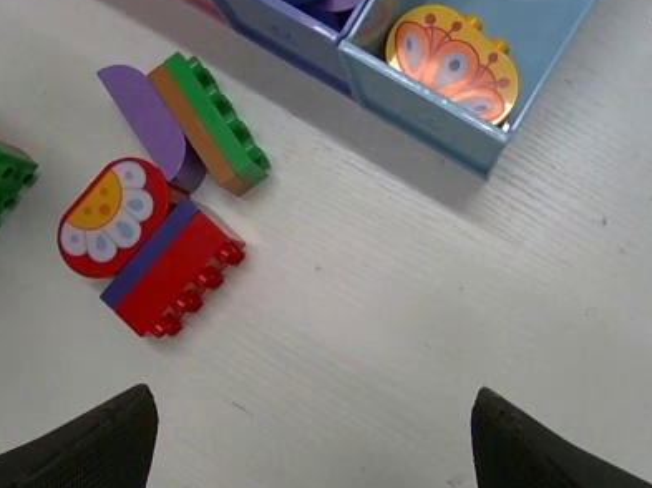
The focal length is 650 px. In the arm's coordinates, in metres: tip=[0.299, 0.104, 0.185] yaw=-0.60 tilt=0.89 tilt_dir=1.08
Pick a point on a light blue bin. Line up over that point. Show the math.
Light blue bin: at (531, 0)
Where the gripper would land: (373, 363)
Offset right in the picture ~ 0.075 m
Offset up in the picture ~ 0.172 m
Picture right, in the arm's axes = (cos(yaw), sin(yaw)) = (cos(-0.60), sin(-0.60)) = (0.825, -0.565)
Picture up, in the arm's axes = (-sin(yaw), cos(yaw)) = (0.565, 0.825)
Move = offset right * picture right + offset up * picture up = 0.075 * (0.825, -0.565) + 0.172 * (0.565, 0.825) = (0.159, 0.100) m
Goal = tip + move = (0.299, 0.104) + (0.159, 0.100) = (0.458, 0.204) m
Distance to move = sqrt(0.159**2 + 0.100**2) = 0.188 m
Lined up before the move (within 0.02 m)? 0.188 >= 0.02, so no
